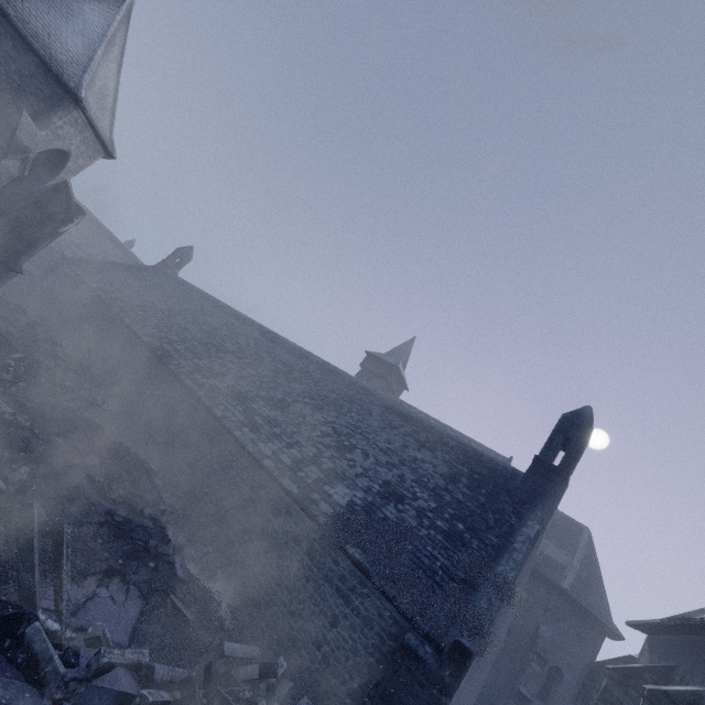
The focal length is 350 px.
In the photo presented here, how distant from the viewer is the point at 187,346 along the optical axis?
796 inches

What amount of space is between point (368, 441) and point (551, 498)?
23.5 ft

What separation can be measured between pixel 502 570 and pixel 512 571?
298 mm

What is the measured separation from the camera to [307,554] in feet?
32.1

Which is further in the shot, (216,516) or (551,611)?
(551,611)

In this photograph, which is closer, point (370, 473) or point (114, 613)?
point (114, 613)

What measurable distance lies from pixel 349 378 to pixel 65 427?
14.0 meters

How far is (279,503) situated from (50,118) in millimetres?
13712

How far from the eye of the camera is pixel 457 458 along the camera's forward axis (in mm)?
14844

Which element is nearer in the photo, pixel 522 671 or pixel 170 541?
pixel 170 541

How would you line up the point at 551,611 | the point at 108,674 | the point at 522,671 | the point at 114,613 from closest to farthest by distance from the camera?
the point at 108,674 < the point at 114,613 < the point at 522,671 < the point at 551,611

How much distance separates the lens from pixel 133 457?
10711mm

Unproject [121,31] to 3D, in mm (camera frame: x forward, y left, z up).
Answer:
(12672, 8296, 11543)

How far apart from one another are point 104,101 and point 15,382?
10.1 metres

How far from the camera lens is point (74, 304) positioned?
26.9m

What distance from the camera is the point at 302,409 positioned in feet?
52.7

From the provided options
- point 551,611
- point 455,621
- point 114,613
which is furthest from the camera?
point 551,611

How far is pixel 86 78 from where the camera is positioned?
11.2 meters

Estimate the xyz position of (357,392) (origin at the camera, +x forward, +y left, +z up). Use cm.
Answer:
(1947, -27, -222)

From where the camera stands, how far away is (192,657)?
19.2 feet

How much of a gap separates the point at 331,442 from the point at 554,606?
1600cm

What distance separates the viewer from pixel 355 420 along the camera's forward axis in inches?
635

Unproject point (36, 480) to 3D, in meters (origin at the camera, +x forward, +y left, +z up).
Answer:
(7.11, 6.37, -2.59)
